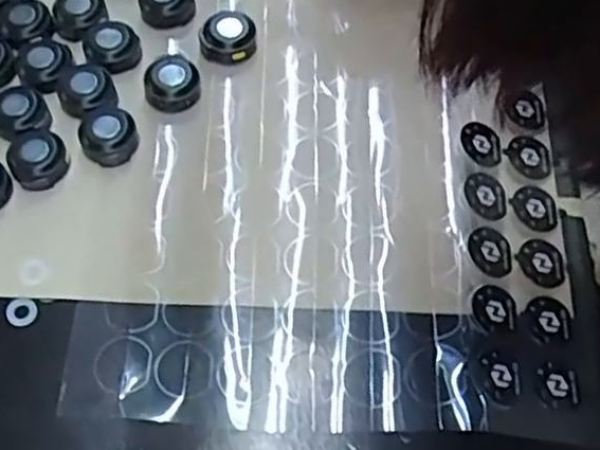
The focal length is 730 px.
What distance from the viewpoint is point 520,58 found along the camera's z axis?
367 millimetres

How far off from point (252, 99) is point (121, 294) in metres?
0.13

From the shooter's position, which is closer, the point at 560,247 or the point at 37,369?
the point at 37,369

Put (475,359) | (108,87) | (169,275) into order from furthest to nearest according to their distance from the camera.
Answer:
(108,87) > (169,275) > (475,359)

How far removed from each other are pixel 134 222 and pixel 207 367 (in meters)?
0.08

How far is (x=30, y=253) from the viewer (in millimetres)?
343

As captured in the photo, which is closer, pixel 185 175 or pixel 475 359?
pixel 475 359

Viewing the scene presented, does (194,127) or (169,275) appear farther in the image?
(194,127)

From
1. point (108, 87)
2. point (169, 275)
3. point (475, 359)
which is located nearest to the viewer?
point (475, 359)

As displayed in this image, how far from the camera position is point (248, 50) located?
0.41 meters

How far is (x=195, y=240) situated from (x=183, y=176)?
3.8cm

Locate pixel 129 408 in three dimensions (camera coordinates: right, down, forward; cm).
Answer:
(-7.3, 7.8, 30.3)

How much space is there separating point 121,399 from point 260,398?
6.0 centimetres

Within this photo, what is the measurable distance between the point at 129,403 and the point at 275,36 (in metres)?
0.22

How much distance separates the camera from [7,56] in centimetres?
39.4

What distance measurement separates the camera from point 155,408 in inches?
12.09

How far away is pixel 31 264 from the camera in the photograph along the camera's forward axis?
0.34m

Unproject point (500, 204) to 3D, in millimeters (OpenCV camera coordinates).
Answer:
(94, -9, 354)

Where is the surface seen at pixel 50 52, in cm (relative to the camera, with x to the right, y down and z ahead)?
(-13.3, -9.1, 39.0)

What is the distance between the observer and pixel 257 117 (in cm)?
39.0

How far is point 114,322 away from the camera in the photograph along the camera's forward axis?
325mm

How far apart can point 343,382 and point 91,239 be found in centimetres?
13.8

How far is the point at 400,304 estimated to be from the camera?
32.9 cm
